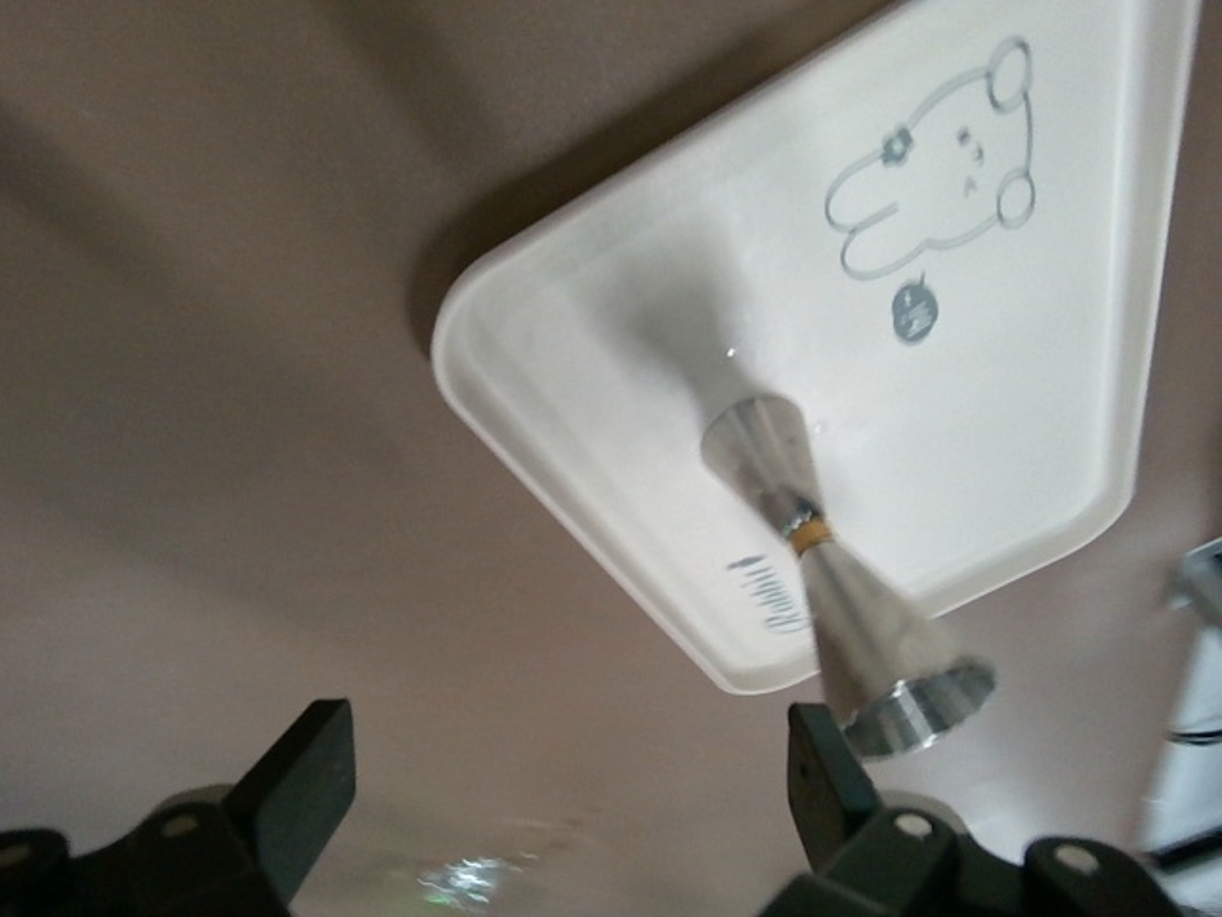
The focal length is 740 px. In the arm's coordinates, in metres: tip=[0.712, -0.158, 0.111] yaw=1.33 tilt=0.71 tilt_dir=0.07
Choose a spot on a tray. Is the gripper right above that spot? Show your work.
Tray: pixel (575, 411)
Where the gripper would land: (501, 445)
Gap right in the picture ≈ 0.026 m
Gap up in the picture ≈ 0.002 m
Picture right, in the arm's axes = (cos(yaw), sin(yaw)) = (cos(1.33), sin(1.33)) = (0.238, 0.971)
Picture up, in the arm's axes = (-sin(yaw), cos(yaw)) = (-0.971, 0.238)
Move = gap right × picture right + gap up × picture up = 0.026 × (0.238, 0.971) + 0.002 × (-0.971, 0.238) = (0.004, 0.026) m
Target = tip + move = (0.712, -0.158) + (0.004, 0.026) = (0.716, -0.132) m
Distance to move = √(0.004² + 0.026²) = 0.026 m
Lined up (within 0.02 m)? 0.026 ≥ 0.02, so no
